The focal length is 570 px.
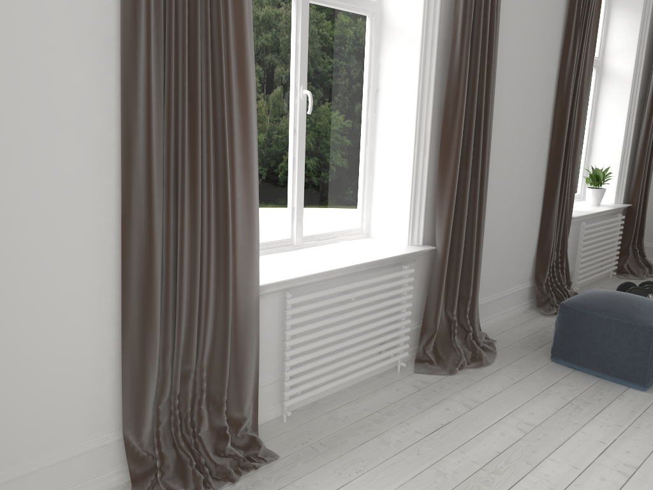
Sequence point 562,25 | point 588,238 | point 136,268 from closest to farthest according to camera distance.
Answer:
point 136,268 → point 562,25 → point 588,238

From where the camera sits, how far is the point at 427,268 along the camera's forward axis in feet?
10.8

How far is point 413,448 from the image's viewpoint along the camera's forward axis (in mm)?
2395

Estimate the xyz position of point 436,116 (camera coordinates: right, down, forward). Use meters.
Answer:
(0.60, -0.70, 3.09)

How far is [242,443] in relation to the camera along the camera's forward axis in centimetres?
227

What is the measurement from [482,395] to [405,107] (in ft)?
5.14

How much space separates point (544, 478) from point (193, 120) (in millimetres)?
1900

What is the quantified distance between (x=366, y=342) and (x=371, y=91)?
1.39 m

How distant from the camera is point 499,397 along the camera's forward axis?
2.88 metres

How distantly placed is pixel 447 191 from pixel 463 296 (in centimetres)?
66

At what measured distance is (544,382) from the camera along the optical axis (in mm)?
3069

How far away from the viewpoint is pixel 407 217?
10.3ft

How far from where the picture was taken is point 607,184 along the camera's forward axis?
5.11m

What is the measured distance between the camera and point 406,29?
2992 millimetres

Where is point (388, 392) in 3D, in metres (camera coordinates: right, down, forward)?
(0.32, 0.75, 2.89)

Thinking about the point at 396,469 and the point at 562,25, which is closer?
the point at 396,469

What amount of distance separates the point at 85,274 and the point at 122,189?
0.31 m

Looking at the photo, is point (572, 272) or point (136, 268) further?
point (572, 272)

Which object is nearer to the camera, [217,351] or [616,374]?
[217,351]

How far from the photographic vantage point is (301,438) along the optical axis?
8.01 feet

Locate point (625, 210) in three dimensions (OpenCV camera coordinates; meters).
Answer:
(2.91, -0.33, 5.49)

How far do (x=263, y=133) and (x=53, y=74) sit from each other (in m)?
1.15

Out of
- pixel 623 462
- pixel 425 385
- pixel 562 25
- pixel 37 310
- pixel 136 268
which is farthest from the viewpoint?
pixel 562 25
